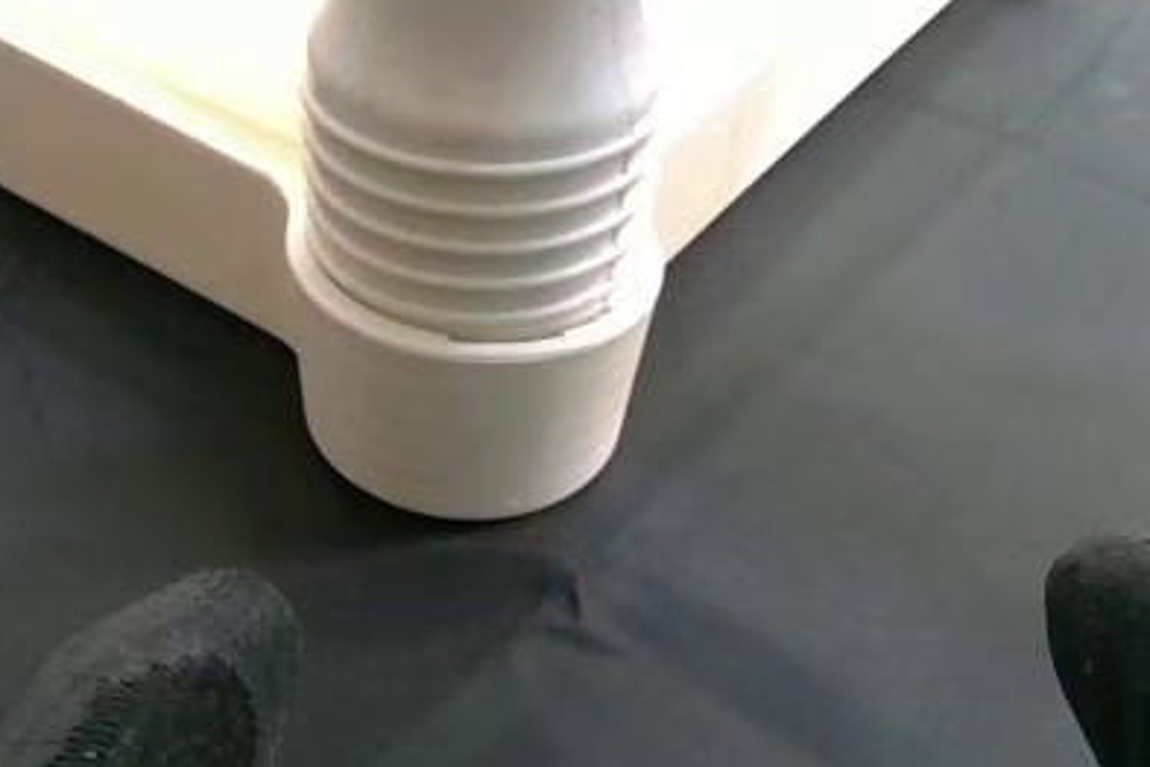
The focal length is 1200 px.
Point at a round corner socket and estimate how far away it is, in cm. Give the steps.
Position in the image: (455, 428)
Edges: (299, 366), (632, 375)
Size in pixels = √((632 − 299)² + (375 − 366)²) = 333 px
Real size ≈ 5.4 cm
Distance from the camera = focal length × real size ÷ size in pixels = 1200 × 5.4 ÷ 333 = 19.5 cm
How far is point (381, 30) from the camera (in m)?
0.15
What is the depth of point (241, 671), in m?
0.09
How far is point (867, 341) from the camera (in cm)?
25.8
